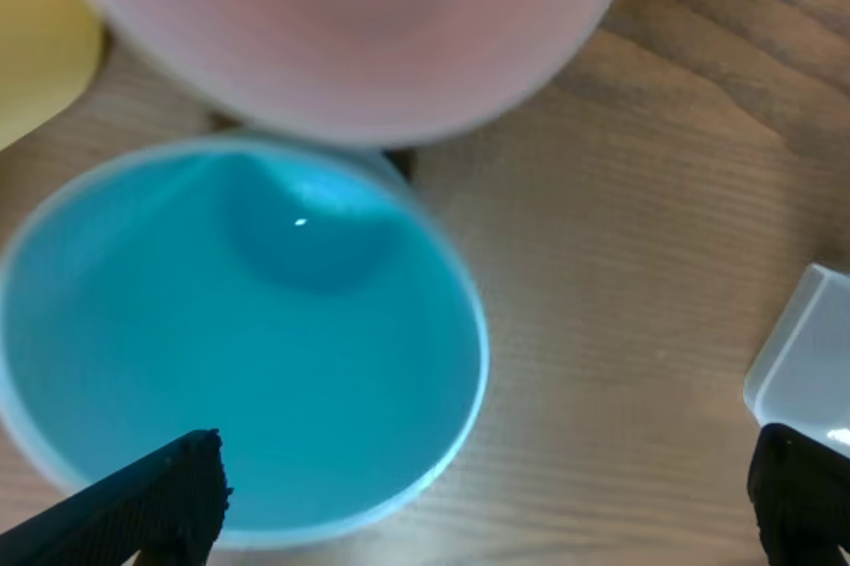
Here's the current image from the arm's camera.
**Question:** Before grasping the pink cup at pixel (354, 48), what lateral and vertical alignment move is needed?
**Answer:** Left 33 mm and up 58 mm.

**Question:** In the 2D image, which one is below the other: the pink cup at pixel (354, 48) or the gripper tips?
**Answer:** The gripper tips.

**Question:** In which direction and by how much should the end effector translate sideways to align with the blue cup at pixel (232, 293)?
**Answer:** Left 67 mm.

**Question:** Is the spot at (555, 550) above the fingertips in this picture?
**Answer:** No.

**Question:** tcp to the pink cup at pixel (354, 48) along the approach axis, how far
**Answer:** 91 mm.

